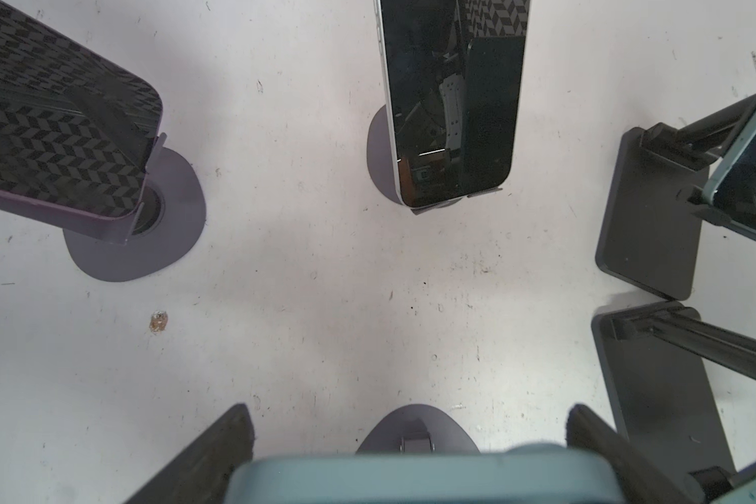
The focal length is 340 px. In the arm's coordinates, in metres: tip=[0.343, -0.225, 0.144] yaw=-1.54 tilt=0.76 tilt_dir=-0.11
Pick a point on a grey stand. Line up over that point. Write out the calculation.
Grey stand: at (171, 219)
Going straight down, the gripper lands at: (395, 415)
Error right in the image ≈ -0.134 m
Error up in the image ≈ 0.087 m
Image right, in the arm's axes = (cos(yaw), sin(yaw)) = (cos(-1.54), sin(-1.54)) = (0.031, -1.000)
Image up, in the arm's axes = (-sin(yaw), cos(yaw)) = (1.000, 0.031)
Move = error right × image right + error up × image up = -0.134 × (0.031, -1.000) + 0.087 × (1.000, 0.031) = (0.083, 0.137) m
New position = tip + move = (0.343, -0.225) + (0.083, 0.137) = (0.426, -0.088) m
Length of the move = √(0.083² + 0.137²) = 0.160 m
Lined up already (within 0.02 m)? 0.160 ≥ 0.02, so no
